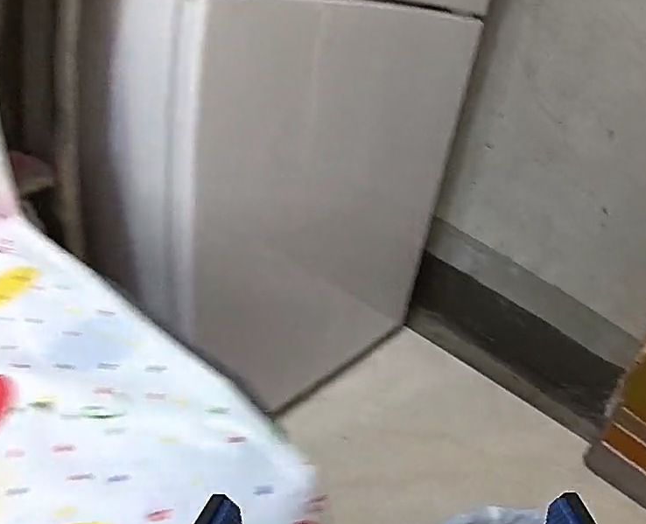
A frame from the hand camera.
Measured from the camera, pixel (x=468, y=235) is 98.4 centimetres away.
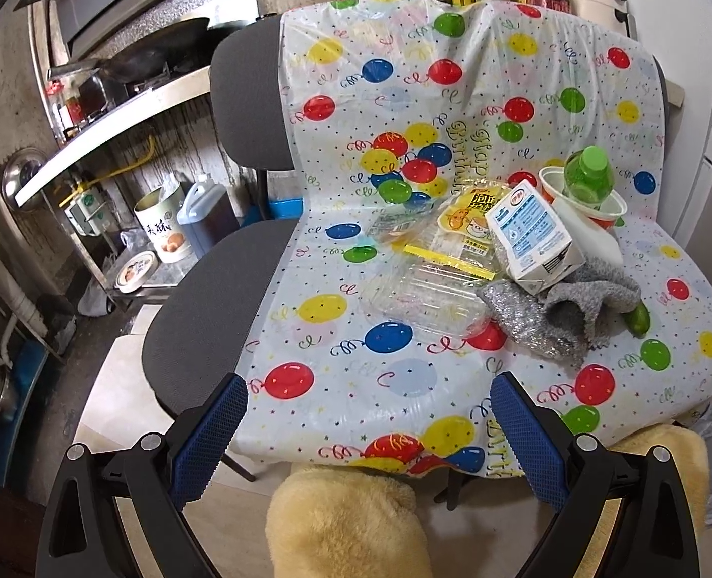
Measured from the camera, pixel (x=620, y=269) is 23.1 centimetres away.
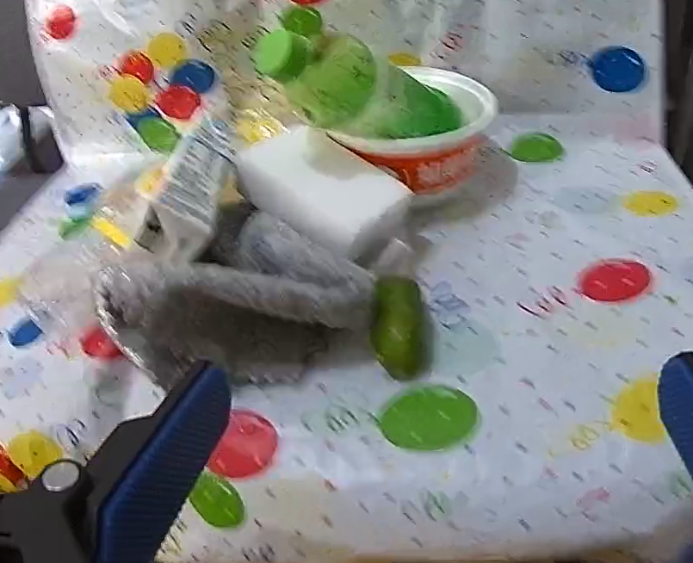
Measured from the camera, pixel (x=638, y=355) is 27.0 centimetres away.
